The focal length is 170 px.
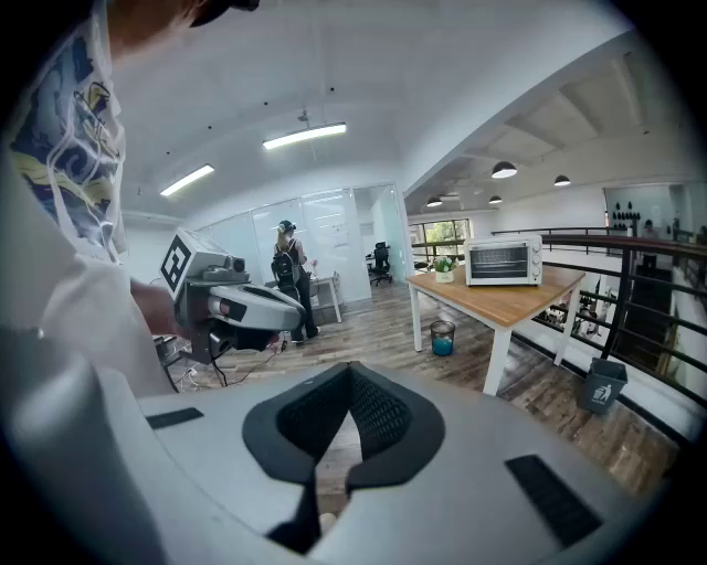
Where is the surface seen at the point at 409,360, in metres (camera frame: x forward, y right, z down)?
(1.567, 0.562, 0.824)

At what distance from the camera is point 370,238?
4.46m

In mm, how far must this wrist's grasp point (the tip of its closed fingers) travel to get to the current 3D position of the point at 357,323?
2631

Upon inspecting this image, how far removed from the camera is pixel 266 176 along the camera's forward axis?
308.3 centimetres

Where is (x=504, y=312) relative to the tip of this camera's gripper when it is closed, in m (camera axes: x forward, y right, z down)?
(0.443, 0.629, 0.084)

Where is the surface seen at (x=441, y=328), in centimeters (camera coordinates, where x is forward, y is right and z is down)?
(160.5, 91.4, 51.0)

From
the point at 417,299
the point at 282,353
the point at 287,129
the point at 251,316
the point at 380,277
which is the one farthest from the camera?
the point at 380,277

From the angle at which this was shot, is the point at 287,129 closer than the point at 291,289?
No

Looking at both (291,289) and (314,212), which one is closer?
(291,289)

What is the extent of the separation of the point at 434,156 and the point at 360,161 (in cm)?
172.1

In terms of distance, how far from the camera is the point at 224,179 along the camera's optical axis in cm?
295.0

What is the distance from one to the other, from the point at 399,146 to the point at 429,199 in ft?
9.20

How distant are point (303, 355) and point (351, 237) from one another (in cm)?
258.5

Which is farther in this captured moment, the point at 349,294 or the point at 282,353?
the point at 349,294

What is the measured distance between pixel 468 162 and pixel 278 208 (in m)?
5.32

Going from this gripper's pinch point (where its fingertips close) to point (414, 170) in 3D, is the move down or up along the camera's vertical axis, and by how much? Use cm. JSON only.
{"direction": "up", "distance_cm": 216.5}

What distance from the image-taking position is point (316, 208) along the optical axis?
340.8 cm

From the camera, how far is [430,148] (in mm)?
2109

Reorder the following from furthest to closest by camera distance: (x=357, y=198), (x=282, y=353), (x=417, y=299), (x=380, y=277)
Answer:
(x=380, y=277) → (x=357, y=198) → (x=282, y=353) → (x=417, y=299)

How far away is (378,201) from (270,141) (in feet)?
9.18

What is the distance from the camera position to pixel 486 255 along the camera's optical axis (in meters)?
0.80

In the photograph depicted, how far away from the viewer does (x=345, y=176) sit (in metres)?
3.27

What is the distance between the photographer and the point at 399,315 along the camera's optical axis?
2.67 meters

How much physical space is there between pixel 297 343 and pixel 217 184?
4032mm

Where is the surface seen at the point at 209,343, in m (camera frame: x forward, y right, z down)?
(0.160, -0.178, 0.079)

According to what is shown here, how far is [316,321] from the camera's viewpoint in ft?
9.91

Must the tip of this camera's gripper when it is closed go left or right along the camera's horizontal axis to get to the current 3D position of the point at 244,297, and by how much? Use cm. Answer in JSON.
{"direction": "left", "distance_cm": 10.5}
